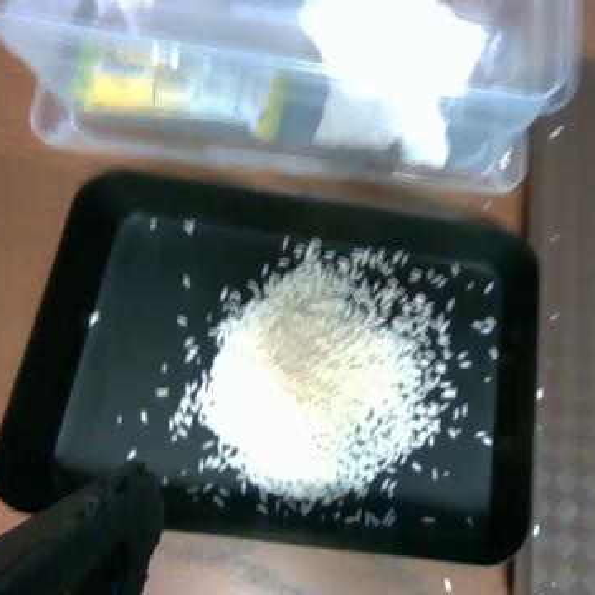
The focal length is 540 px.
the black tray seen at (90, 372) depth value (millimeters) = 310
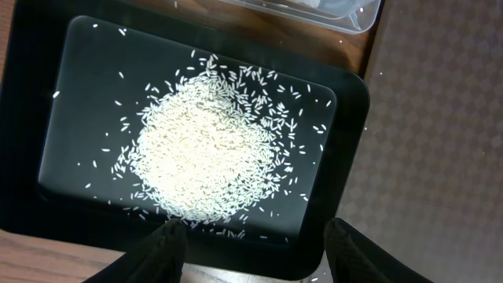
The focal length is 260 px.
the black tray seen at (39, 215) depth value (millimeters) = 212
